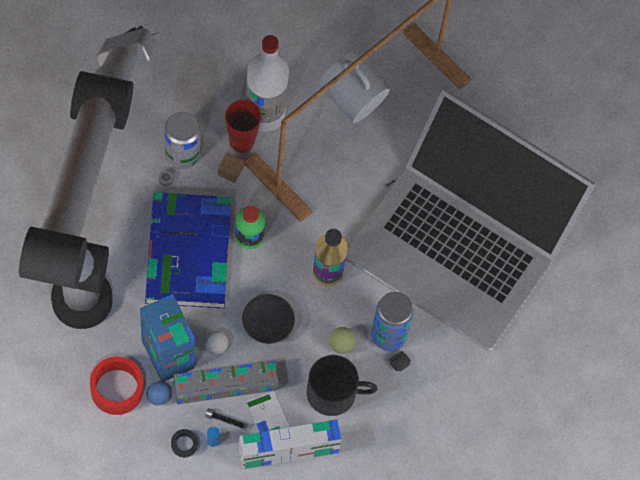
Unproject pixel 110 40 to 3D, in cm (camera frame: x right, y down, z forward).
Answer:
(-37.7, -35.9, 423.3)

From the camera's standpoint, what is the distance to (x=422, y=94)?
4.522 m

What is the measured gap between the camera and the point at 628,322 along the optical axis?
4369 mm

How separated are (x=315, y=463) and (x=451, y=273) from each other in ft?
1.461

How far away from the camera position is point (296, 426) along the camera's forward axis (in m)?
4.168

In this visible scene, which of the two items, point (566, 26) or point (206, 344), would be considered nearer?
point (206, 344)

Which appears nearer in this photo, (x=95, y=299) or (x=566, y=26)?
(x=95, y=299)

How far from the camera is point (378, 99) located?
4302 millimetres

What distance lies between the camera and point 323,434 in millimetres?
4165

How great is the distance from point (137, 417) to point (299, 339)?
0.331 metres

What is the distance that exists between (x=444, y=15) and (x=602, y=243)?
0.521 metres

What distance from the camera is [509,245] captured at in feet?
14.434

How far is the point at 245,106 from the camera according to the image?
14.397ft

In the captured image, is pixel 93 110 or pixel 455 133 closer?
pixel 93 110

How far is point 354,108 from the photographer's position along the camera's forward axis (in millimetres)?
4268

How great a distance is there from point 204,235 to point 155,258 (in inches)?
3.99

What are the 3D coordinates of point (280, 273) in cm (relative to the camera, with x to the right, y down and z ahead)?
(-7.3, 6.2, 436.8)
